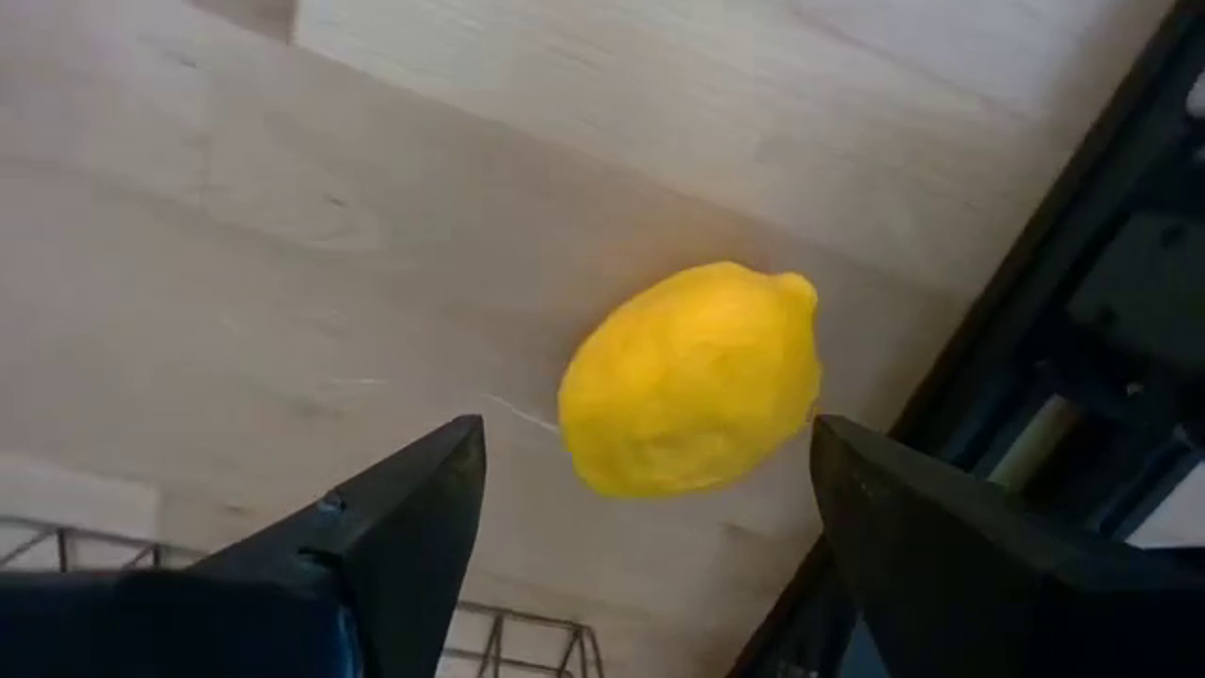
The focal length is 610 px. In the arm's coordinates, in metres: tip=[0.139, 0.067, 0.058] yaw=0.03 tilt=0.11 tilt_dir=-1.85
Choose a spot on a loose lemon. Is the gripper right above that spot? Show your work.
Loose lemon: pixel (695, 383)
Spot straight below the gripper: (655, 379)
Gap right in the image: about 0.008 m
Gap up in the image: about 0.001 m
Image right, in the arm's axes = (cos(yaw), sin(yaw)) = (cos(0.03), sin(0.03)) = (1.000, 0.030)
Image up, in the arm's axes = (-sin(yaw), cos(yaw)) = (-0.030, 1.000)
Move = gap right * image right + gap up * image up = 0.008 * (1.000, 0.030) + 0.001 * (-0.030, 1.000) = (0.008, 0.001) m
Goal = tip + move = (0.139, 0.067) + (0.008, 0.001) = (0.147, 0.068) m
Distance to move = sqrt(0.008^2 + 0.001^2) = 0.008 m
Lined up (within 0.02 m)? 0.008 < 0.02, so yes
